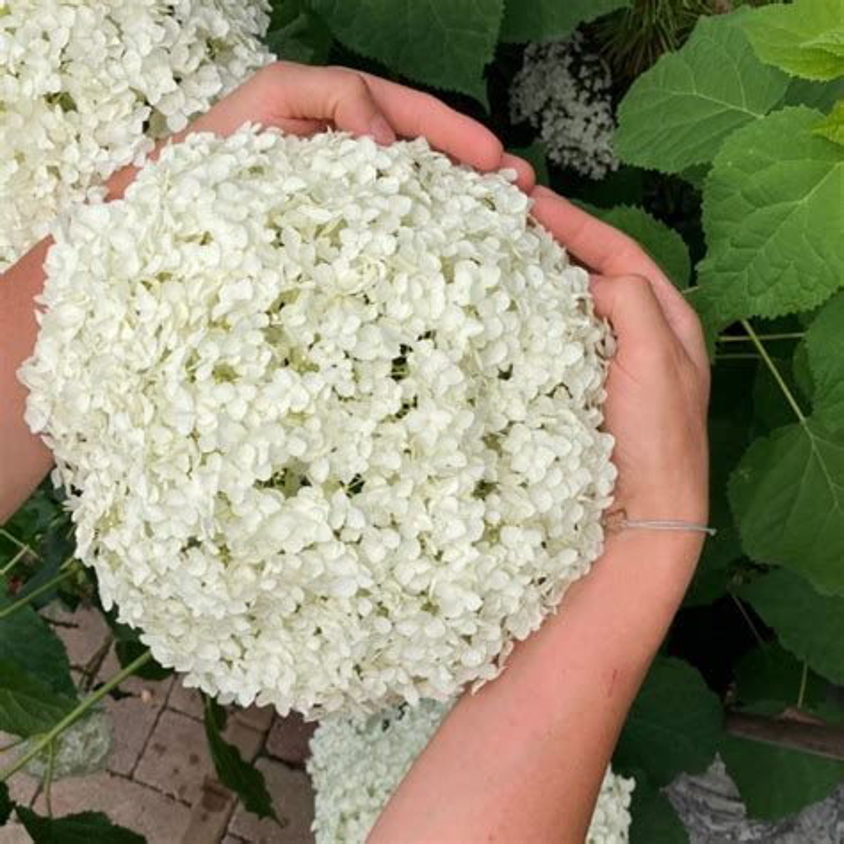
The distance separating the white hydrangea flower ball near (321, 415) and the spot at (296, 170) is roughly 10.5 cm.
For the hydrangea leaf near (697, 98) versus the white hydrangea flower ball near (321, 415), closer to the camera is the white hydrangea flower ball.
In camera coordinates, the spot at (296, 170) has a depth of 72.2 cm.
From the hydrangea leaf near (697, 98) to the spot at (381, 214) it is 30.3 cm.
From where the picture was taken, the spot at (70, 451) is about 74.5 cm away.
